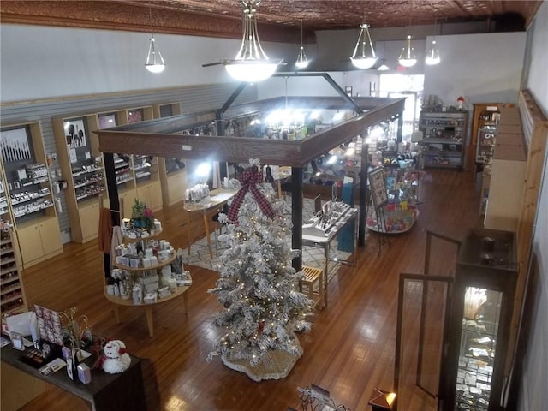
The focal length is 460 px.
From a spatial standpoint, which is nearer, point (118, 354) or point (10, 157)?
point (118, 354)

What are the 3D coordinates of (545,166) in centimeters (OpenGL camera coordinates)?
(270, 39, -453)

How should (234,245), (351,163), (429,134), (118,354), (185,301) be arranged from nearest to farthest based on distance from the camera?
(118,354) → (234,245) → (185,301) → (351,163) → (429,134)

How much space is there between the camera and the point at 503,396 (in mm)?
4777

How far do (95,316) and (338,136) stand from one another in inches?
175

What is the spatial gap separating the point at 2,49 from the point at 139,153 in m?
3.33

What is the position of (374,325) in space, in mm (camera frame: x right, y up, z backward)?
(1405, -1680, -6371)

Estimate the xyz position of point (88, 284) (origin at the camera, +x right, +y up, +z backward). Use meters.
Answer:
(-3.14, -1.34, -7.73)

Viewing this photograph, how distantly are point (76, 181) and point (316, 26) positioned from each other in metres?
10.0

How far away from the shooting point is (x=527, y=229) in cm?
487

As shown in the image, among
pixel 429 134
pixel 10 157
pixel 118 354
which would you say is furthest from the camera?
pixel 429 134

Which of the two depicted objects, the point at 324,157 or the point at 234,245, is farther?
the point at 324,157

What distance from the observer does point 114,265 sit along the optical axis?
6754 mm

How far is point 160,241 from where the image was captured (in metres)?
6.70

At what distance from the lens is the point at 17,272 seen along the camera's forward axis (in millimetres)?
6035

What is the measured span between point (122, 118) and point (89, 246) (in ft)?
9.48

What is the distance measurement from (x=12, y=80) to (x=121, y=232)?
3584mm

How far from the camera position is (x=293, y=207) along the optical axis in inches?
227

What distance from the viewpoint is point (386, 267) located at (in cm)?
812

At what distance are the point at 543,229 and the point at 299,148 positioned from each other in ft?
8.68

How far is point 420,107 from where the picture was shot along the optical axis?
14.8m

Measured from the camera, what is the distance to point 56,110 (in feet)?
28.4

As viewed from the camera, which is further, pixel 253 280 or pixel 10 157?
pixel 10 157
